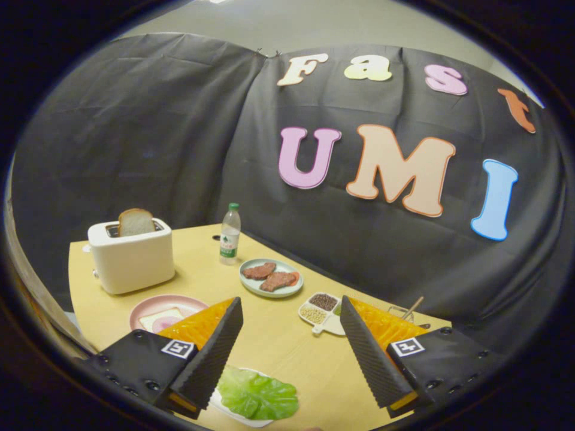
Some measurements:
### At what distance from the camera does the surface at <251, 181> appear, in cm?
96.4

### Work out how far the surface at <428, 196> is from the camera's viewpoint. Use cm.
50.0

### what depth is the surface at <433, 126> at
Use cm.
45.5

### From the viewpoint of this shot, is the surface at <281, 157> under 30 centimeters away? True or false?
False

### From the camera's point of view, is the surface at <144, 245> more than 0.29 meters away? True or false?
True

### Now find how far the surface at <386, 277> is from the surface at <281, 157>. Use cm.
70.9

